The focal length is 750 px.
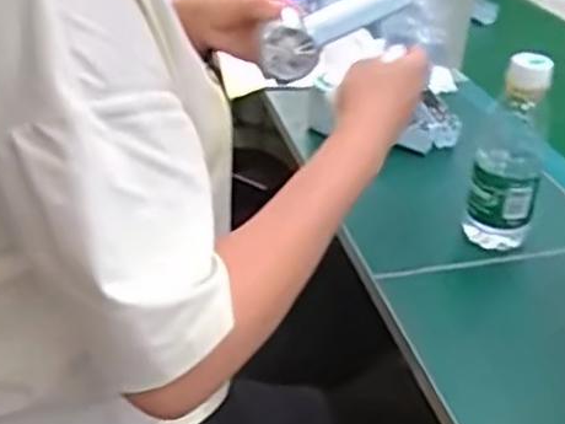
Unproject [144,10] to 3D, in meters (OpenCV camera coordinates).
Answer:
(-0.102, -0.149, 0.547)

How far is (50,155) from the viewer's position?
40.8 centimetres

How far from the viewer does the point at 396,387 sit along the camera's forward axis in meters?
0.755

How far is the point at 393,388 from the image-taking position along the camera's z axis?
0.755 meters

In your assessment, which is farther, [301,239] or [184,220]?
[301,239]

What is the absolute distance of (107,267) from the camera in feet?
1.401

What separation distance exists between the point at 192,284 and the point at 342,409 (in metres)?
0.365

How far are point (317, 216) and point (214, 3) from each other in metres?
0.336

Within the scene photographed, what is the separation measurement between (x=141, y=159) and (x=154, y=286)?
7.5 cm

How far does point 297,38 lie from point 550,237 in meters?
0.302

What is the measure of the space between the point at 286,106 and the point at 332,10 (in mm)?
330

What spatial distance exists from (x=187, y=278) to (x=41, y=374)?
183 mm

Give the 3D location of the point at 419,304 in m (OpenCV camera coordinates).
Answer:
(0.122, 0.082, 0.671)

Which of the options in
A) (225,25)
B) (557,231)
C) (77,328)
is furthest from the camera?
(225,25)

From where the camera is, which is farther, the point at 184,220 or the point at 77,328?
the point at 77,328

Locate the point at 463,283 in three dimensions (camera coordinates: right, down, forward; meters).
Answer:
(0.163, 0.064, 0.680)

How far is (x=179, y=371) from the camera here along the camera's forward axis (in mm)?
457

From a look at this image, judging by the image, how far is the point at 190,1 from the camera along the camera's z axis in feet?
2.554

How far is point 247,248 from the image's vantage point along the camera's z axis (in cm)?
52.6

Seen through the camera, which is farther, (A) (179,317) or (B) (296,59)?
(B) (296,59)

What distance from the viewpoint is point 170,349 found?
0.449 m

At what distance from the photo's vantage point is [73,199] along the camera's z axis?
1.360 feet

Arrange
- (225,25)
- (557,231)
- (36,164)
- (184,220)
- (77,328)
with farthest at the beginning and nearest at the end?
(225,25), (557,231), (77,328), (184,220), (36,164)
